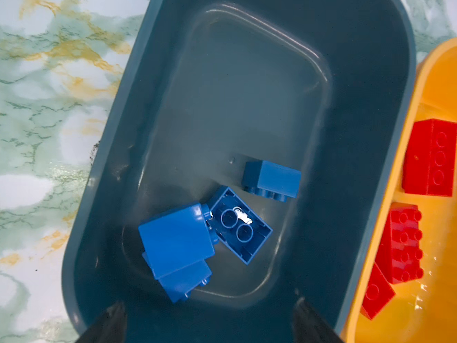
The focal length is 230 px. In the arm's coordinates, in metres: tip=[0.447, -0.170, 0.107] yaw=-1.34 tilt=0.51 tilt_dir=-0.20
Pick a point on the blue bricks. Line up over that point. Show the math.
Blue bricks: pixel (177, 245)
Where the gripper would land: (187, 269)
Error right in the image: about -0.005 m
Error up in the image: about 0.014 m
Image right, in the arm's axes = (cos(yaw), sin(yaw)) = (cos(-1.34), sin(-1.34)) = (0.229, -0.973)
Image up, in the arm's axes = (-sin(yaw), cos(yaw)) = (0.973, 0.229)
Move = error right * image right + error up * image up = -0.005 * (0.229, -0.973) + 0.014 * (0.973, 0.229) = (0.012, 0.008) m
New position = tip + move = (0.447, -0.170) + (0.012, 0.008) = (0.459, -0.162) m
Distance to move = sqrt(0.012^2 + 0.008^2) = 0.014 m
Lined up before moving (within 0.02 m)? 0.014 < 0.02, so yes
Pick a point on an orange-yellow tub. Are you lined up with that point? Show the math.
Orange-yellow tub: pixel (453, 309)
Where the gripper would land: (187, 269)
Error right in the image: about 0.253 m
Error up in the image: about -0.065 m
Image right, in the arm's axes = (cos(yaw), sin(yaw)) = (cos(-1.34), sin(-1.34)) = (0.229, -0.973)
Image up, in the arm's axes = (-sin(yaw), cos(yaw)) = (0.973, 0.229)
Move = error right * image right + error up * image up = 0.253 * (0.229, -0.973) + (-0.065) * (0.973, 0.229) = (-0.005, -0.261) m
New position = tip + move = (0.447, -0.170) + (-0.005, -0.261) = (0.442, -0.431) m
Distance to move = sqrt((-0.005)^2 + (-0.261)^2) = 0.261 m
Lined up (within 0.02 m)? 0.261 >= 0.02, so no
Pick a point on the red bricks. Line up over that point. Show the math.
Red bricks: pixel (429, 157)
Where the gripper would land: (187, 269)
Error right in the image: about 0.221 m
Error up in the image: about 0.068 m
Image right, in the arm's axes = (cos(yaw), sin(yaw)) = (cos(-1.34), sin(-1.34)) = (0.229, -0.973)
Image up, in the arm's axes = (-sin(yaw), cos(yaw)) = (0.973, 0.229)
Move = error right * image right + error up * image up = 0.221 * (0.229, -0.973) + 0.068 * (0.973, 0.229) = (0.117, -0.199) m
New position = tip + move = (0.447, -0.170) + (0.117, -0.199) = (0.564, -0.369) m
Distance to move = sqrt(0.117^2 + (-0.199)^2) = 0.231 m
Lined up before moving (within 0.02 m)? 0.231 >= 0.02, so no
